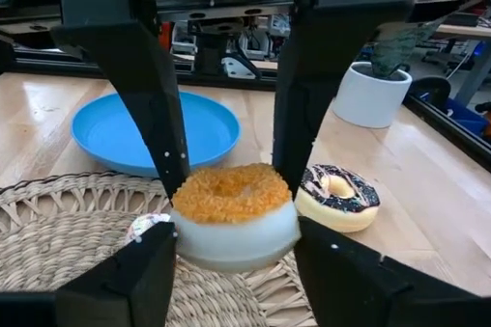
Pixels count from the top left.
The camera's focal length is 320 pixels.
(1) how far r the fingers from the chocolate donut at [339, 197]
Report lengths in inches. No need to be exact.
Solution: 8
